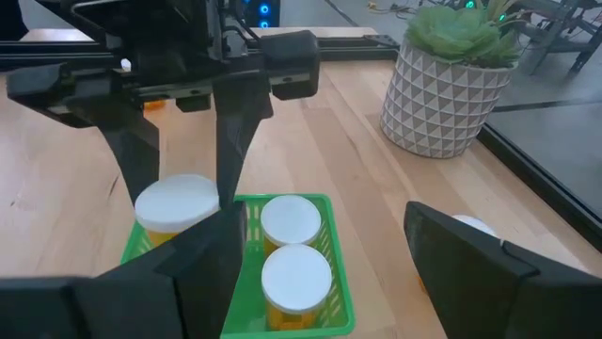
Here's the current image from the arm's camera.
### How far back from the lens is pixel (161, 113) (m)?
0.43 m, roughly.

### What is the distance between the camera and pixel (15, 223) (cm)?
Around 28 cm.

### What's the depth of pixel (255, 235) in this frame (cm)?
28 cm, roughly.

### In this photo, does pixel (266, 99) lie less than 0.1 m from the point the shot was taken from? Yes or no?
No.

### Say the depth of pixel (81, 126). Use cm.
It's about 21 cm away.

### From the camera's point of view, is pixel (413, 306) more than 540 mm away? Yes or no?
No.

